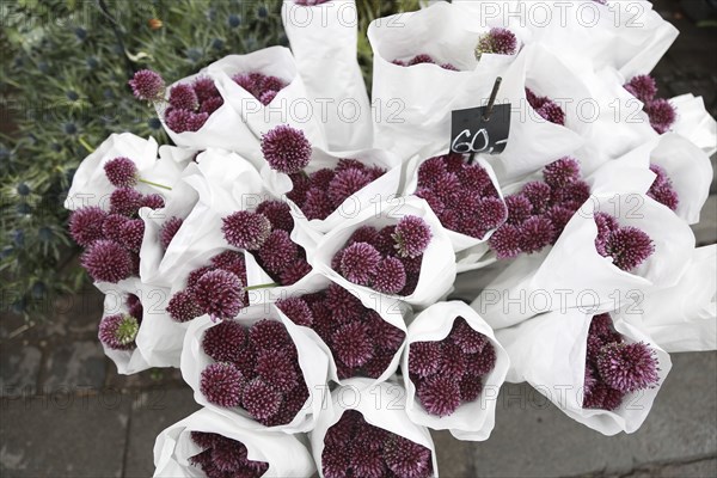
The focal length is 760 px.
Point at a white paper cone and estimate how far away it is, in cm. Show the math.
Pixel: (565, 367)
Endpoints: (503, 329), (650, 408)
Size in pixels = √((650 - 503)² + (408 - 329)²) = 167 px
Physical size ≈ 15.5 cm
Depth = focal length · physical size / size in pixels = 760 · 15.5 / 167 = 70.5 cm
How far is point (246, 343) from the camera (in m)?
0.738
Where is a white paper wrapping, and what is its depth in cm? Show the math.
Pixel: (588, 268)
Endpoints: (476, 308), (688, 227)
Size in pixels = √((688 - 476)² + (308 - 227)²) = 227 px
Physical size ≈ 22.0 cm
Depth = focal length · physical size / size in pixels = 760 · 22.0 / 227 = 73.7 cm
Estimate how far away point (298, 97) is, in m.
0.797
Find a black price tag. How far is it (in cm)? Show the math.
Pixel: (480, 129)
Endpoints: (451, 138), (509, 121)
Size in pixels = √((509 - 451)² + (138 - 121)²) = 60 px
Physical size ≈ 6.1 cm
Depth = focal length · physical size / size in pixels = 760 · 6.1 / 60 = 77.3 cm
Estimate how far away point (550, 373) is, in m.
0.696
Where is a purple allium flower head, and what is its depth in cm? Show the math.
Pixel: (627, 366)
Endpoints: (596, 361), (657, 371)
Size in pixels = √((657 - 596)² + (371 - 361)²) = 62 px
Physical size ≈ 5.6 cm
Depth = focal length · physical size / size in pixels = 760 · 5.6 / 62 = 68.6 cm
